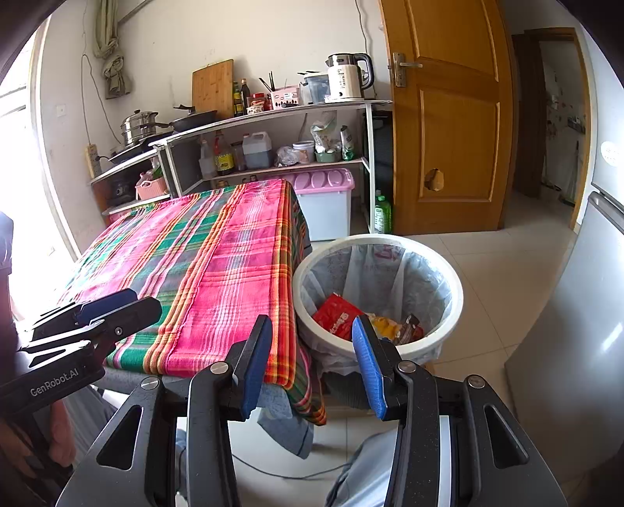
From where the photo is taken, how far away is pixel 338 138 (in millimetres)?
1197

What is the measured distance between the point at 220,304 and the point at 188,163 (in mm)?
1274

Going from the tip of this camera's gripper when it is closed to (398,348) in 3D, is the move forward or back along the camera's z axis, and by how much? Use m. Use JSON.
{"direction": "forward", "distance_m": 0.095}

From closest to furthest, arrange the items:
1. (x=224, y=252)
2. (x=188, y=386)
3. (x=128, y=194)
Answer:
(x=188, y=386), (x=224, y=252), (x=128, y=194)

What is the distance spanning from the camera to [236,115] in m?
1.194

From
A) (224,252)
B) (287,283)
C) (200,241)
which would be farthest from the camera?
(200,241)

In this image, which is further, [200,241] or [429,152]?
[429,152]

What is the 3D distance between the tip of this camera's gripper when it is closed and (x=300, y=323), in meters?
0.152

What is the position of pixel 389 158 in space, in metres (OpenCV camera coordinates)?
(0.396, -0.520, 1.080)

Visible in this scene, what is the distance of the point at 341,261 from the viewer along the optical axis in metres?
0.414

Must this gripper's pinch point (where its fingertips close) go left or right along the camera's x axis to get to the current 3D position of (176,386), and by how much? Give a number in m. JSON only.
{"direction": "left", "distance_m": 0.050}

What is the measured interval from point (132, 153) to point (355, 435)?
1606mm

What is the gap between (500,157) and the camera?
0.940m

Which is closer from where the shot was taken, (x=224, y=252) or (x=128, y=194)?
(x=224, y=252)

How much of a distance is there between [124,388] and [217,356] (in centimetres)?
12.8

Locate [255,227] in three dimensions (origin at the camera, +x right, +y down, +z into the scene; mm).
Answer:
(-94, -60, 401)

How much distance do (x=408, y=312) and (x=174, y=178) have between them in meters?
1.229

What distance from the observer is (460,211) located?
1.159m

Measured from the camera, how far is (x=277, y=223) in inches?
15.65

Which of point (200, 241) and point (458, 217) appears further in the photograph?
point (458, 217)

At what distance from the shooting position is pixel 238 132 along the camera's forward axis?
4.149 feet

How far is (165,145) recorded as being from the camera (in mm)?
950

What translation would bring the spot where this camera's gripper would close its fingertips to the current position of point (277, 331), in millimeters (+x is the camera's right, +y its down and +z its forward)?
(-32, 27, 85)

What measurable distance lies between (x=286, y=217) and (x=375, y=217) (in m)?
0.876

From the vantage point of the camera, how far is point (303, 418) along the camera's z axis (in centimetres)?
25.3

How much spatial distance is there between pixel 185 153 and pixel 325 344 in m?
1.369

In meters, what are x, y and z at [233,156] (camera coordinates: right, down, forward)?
(-0.464, -0.636, 1.292)
